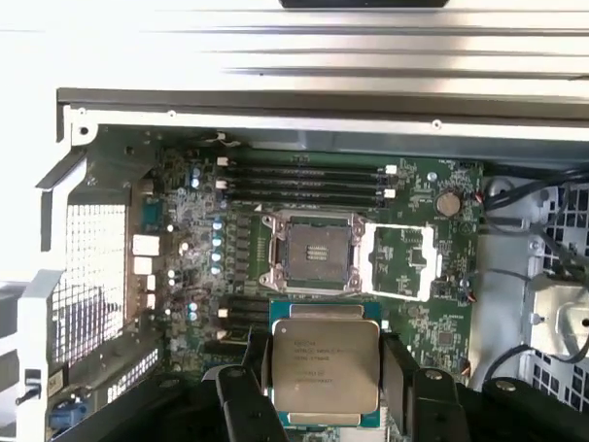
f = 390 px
The distance from the camera to the surface at x=556, y=17 comes out to 0.350 metres.
Judging by eye, the surface at x=525, y=12 is 0.351 metres from the camera.
The direct distance between the surface at x=128, y=31 and the surface at x=525, y=12 works out to 0.376 metres.
The difference in camera distance, the surface at x=157, y=102 minus the surface at x=323, y=320, is 0.050 metres.
